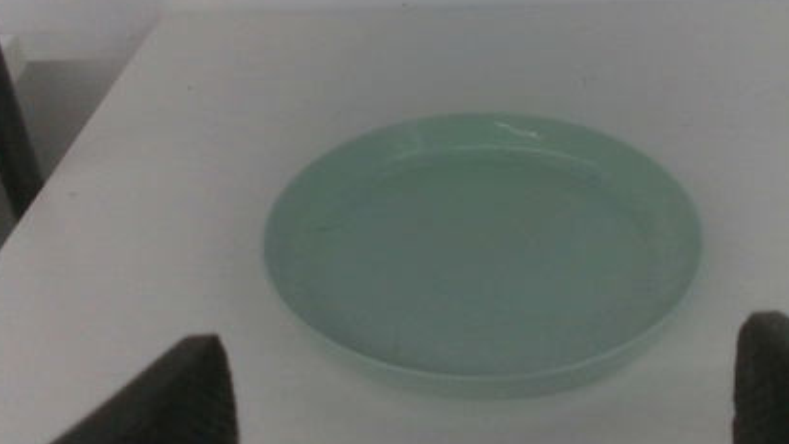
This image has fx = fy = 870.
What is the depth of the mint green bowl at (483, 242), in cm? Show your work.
True size: about 18.3 cm
Opposite edges: (265, 255), (698, 255)
Apparent size = 698 - 265 = 433 px
Depth = focal length * true size / apparent size = 870 * 18.3 / 433 = 36.8 cm
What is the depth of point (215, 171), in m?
0.45
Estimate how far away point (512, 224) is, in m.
0.40
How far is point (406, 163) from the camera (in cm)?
44.2
